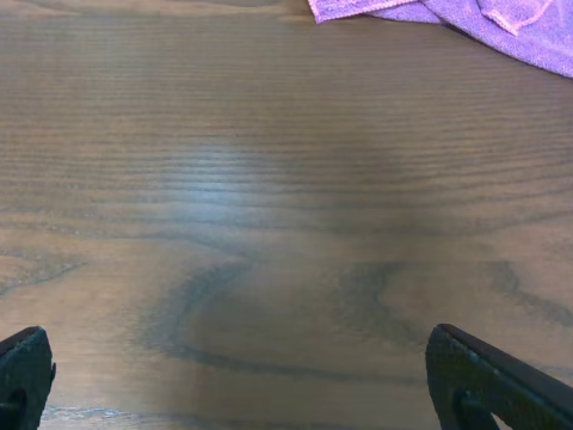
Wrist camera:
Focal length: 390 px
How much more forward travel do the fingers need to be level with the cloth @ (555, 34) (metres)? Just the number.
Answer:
0.223
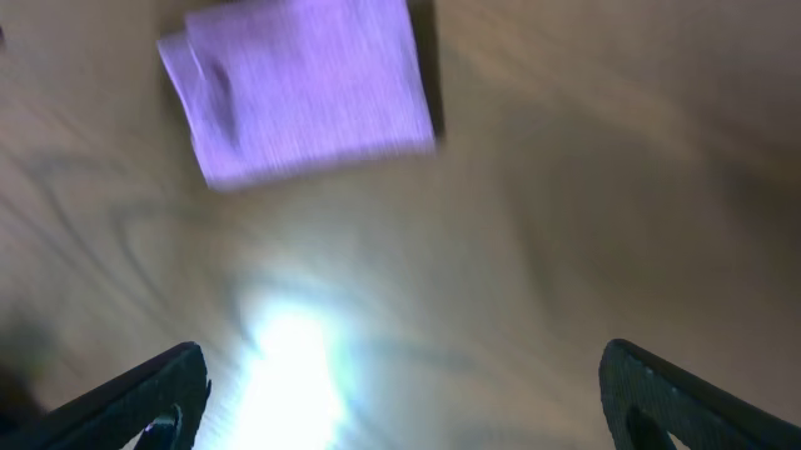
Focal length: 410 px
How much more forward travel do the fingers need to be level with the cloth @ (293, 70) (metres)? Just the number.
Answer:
0.203
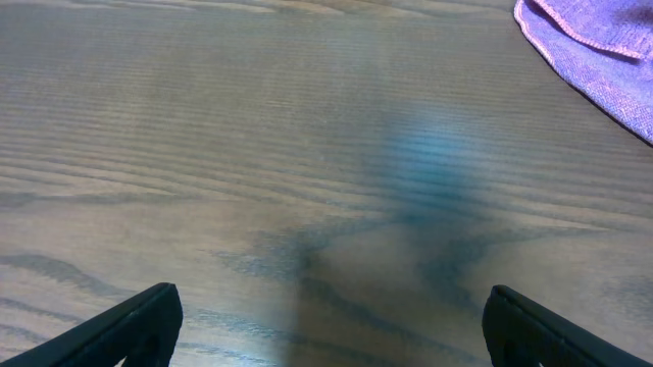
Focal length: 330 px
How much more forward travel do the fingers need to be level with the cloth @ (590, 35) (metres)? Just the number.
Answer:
0.199
